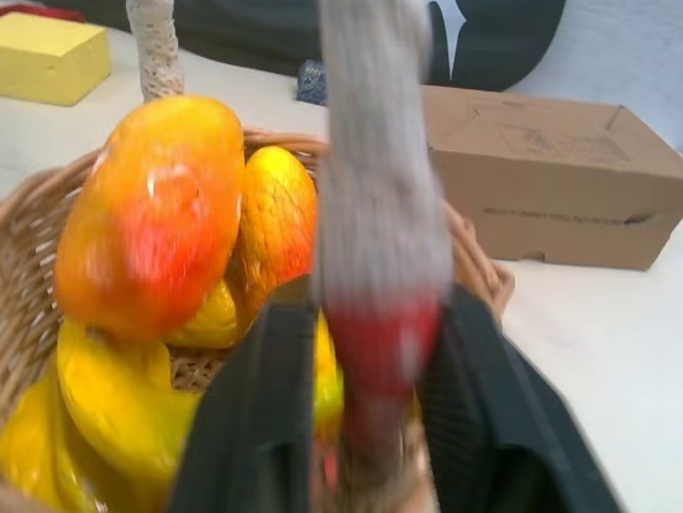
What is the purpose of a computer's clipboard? A clipboard temporarily stores copied or cut data so that it can be pasted elsewhere.
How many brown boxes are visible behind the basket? There is one brown box visible behind the basket.
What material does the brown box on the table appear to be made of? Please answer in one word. Cardboard
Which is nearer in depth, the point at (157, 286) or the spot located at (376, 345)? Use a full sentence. From the camera's viewpoint, the closer of the point at (157, 286) and the spot located at (376, 345) is the spot located at (376, 345).
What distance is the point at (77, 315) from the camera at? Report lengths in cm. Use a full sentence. The distance from the camera to the point at (77, 315) comes out to 15.2 cm.
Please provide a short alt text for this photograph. A gripper is positioned over a wicker basket of yellow and orange fruit on a pale surface.
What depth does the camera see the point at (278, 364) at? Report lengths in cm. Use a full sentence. The distance from the camera to the point at (278, 364) comes out to 6.4 cm.
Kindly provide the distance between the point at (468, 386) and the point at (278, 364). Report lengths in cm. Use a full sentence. The point at (468, 386) and the point at (278, 364) sit about 2.5 cm from each other.
